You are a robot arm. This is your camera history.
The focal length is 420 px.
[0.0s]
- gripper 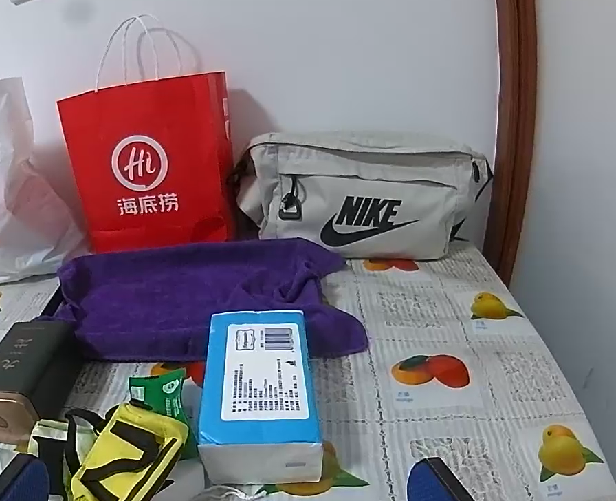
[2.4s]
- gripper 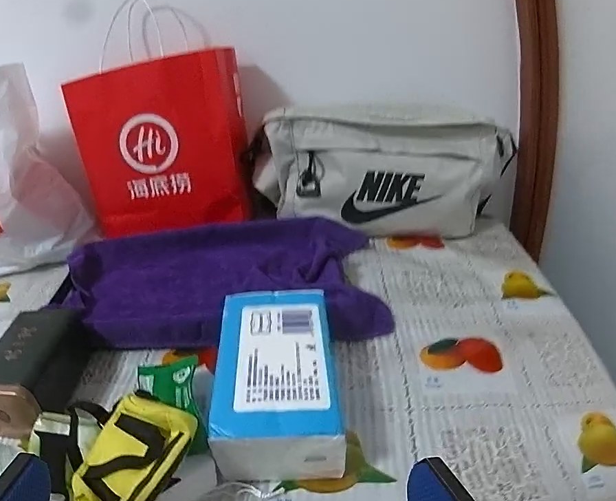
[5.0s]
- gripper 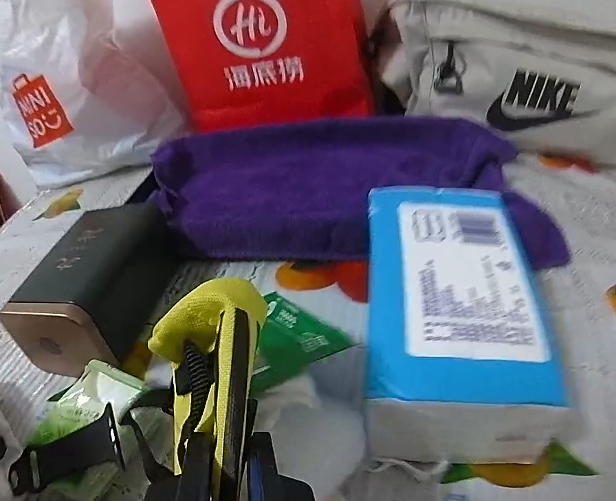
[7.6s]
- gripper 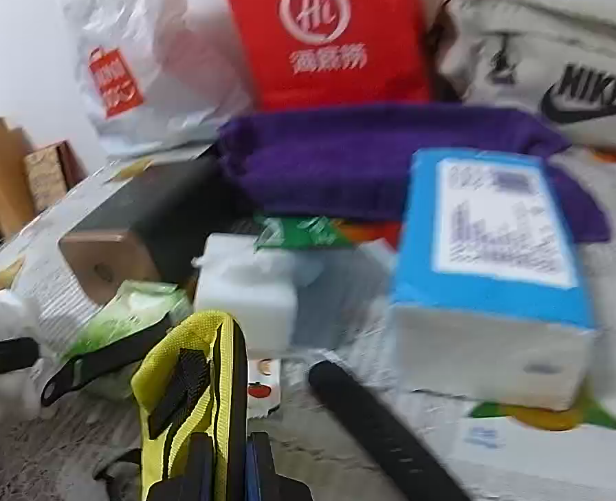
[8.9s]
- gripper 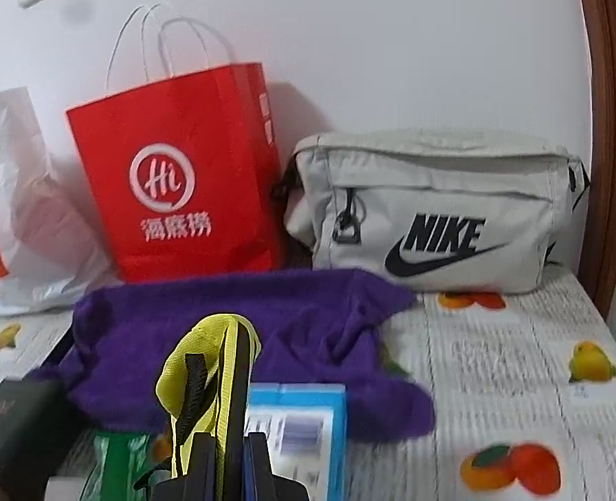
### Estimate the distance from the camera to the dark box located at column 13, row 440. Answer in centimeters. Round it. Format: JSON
{"result_cm": 24}

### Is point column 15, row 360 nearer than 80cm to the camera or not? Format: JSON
{"result": true}

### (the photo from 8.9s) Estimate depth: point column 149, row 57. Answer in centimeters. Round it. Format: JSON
{"result_cm": 54}

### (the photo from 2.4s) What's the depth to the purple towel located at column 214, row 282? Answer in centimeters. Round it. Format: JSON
{"result_cm": 50}

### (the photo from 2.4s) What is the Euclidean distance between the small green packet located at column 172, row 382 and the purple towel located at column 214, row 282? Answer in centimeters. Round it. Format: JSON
{"result_cm": 19}

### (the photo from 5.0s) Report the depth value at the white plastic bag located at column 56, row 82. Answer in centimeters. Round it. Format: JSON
{"result_cm": 42}

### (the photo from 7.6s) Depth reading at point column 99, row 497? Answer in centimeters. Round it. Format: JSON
{"result_cm": 16}

